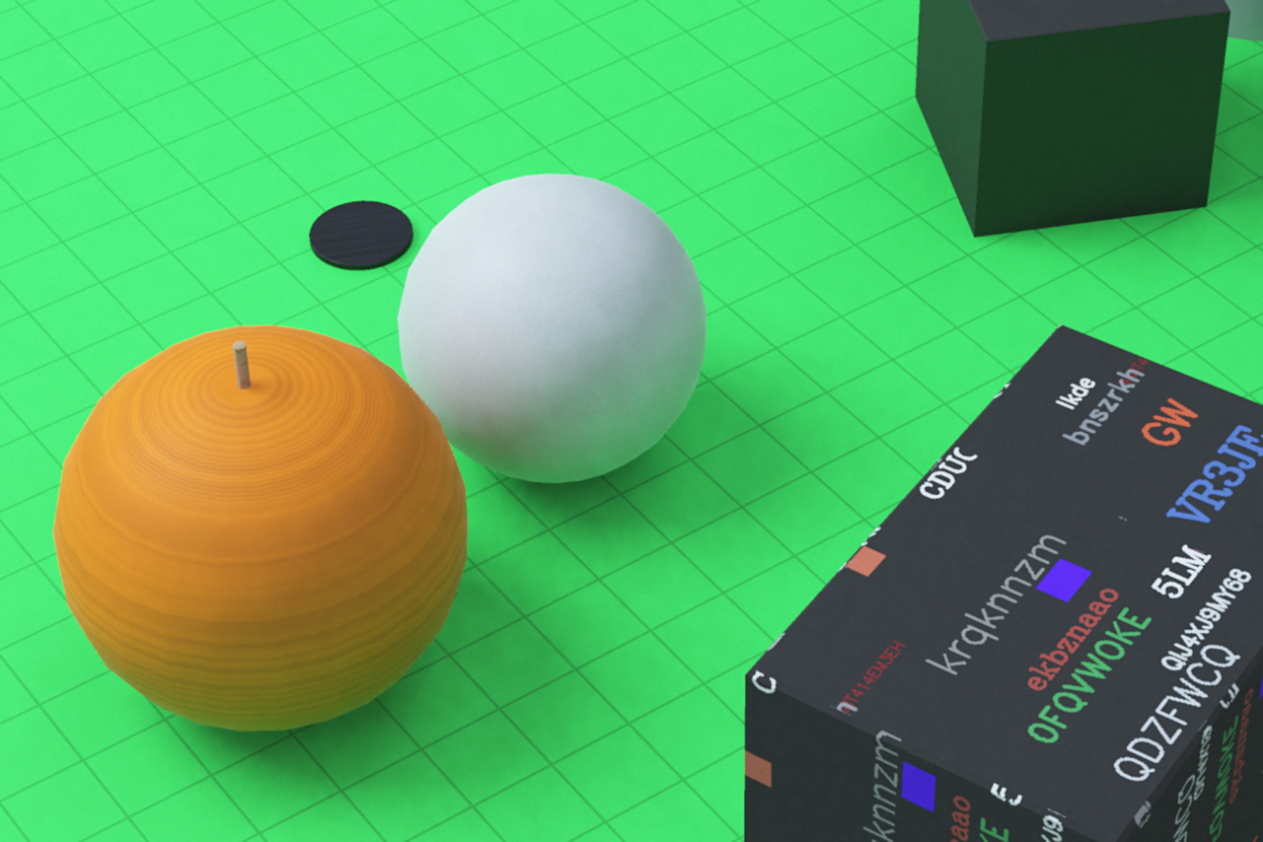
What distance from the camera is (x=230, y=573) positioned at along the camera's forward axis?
24.79 inches

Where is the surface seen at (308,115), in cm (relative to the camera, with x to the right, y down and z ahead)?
(-8.1, -7.7, 83.6)

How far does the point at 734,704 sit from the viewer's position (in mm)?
683

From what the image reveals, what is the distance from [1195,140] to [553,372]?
0.187 meters

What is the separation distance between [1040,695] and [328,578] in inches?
8.33

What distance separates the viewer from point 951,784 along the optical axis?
44.7 cm

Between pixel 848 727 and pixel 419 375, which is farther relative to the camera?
pixel 419 375

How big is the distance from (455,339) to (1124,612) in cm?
25.5

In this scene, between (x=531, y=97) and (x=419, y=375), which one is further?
(x=531, y=97)

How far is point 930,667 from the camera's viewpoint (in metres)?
0.459

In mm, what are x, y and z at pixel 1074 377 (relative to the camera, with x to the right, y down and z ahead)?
(67, -7, 504)

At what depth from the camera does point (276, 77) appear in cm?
84.9

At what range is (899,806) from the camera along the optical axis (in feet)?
1.498

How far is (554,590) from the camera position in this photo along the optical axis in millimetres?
709

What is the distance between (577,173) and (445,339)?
13.1 cm

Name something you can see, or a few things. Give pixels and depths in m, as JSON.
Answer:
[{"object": "coin", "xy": [361, 235], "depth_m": 0.797}]

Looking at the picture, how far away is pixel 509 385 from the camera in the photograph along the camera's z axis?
0.692 meters

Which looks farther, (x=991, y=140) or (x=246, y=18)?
(x=246, y=18)
